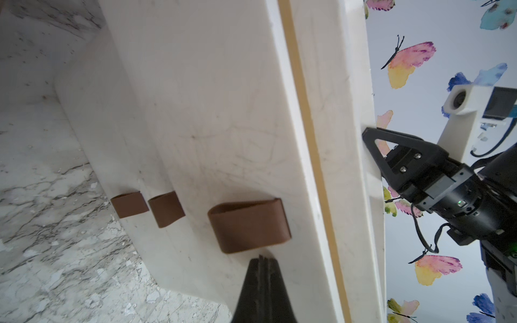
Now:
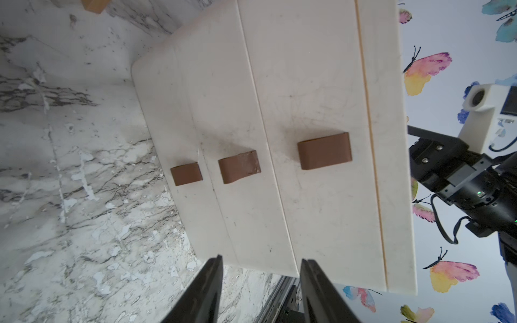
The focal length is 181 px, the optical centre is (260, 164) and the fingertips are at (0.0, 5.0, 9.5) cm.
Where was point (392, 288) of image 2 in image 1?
out of view
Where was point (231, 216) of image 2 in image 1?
[184, 250]
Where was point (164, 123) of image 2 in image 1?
[101, 146]
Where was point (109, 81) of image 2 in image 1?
[20, 100]
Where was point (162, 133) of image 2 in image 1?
[99, 157]
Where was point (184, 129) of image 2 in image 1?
[120, 154]
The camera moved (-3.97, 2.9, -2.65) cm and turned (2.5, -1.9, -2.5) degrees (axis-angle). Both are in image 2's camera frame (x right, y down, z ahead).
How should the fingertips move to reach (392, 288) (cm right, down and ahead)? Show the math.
Match in image 1: out of view, so can't triangulate
Depth by eye ≈ 14.9 cm
Right of the camera ≈ 10.8 cm
Down from the camera ≈ 9.5 cm
Offset = (right, down, depth) − fingertips = (10.8, 9.5, 14.9) − (0.0, 5.0, 9.5) = (10.8, 4.5, 5.4) cm
If I closed now, would that point be between the fingertips? no
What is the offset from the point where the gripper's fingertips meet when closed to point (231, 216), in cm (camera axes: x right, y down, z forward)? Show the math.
Match in image 1: (184, 250)
Lens distortion: small
With the camera's turn undone = (184, 250) rotated by (-2.5, 1.9, 2.5) degrees = (186, 255)
Shift in x = 186 − 231 = -45 px
Pixels from centre = 186 − 260 = -74 px
Depth = (focal length × move right − pixels from centre × move ahead) / shift = (181 × (-3.97) − (-74) × (-2.65)) / (-45) = (-718.57 − 196.1) / (-45) = -914.67 / (-45) = 20.3 cm
Right of the camera ≈ -3.3 cm
Down from the camera ≈ 5.4 cm
Offset = (right, down, depth) − fingertips = (-3.3, 5.4, 20.3) − (0.0, 5.0, 9.5) = (-3.3, 0.4, 10.8) cm
If I closed now, would that point be between the fingertips? no
